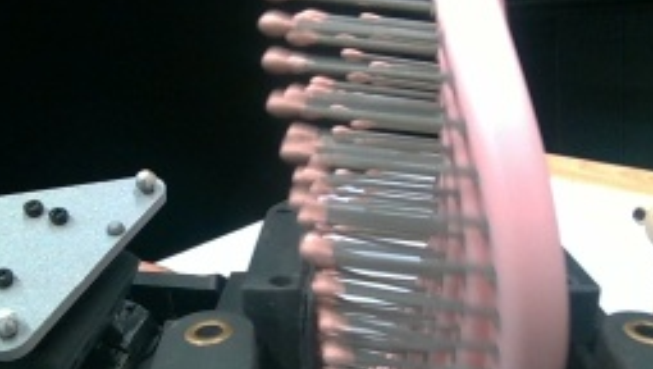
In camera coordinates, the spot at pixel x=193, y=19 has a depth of 115 cm.
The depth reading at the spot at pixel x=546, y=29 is 144 cm.
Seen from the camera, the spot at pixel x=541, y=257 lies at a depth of 6 cm.
